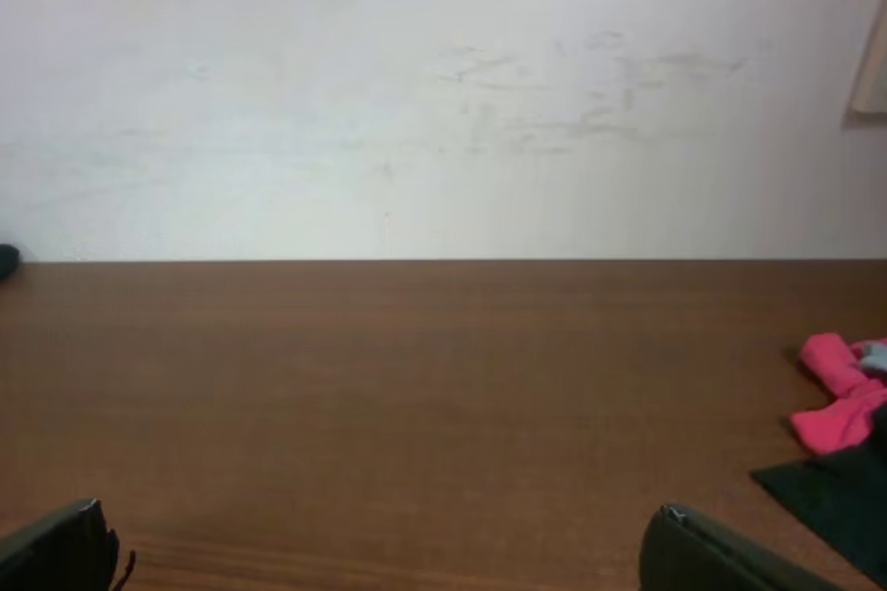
Input: Which side should I shove the red garment located at 834,428 from, right or left, so it slides out of the frame across the closer side edge?
Output: left
Input: A puck slides from the red garment located at 834,428 horizontally toward the right border of the image. Will it go over the image's central vertical line?
Output: no
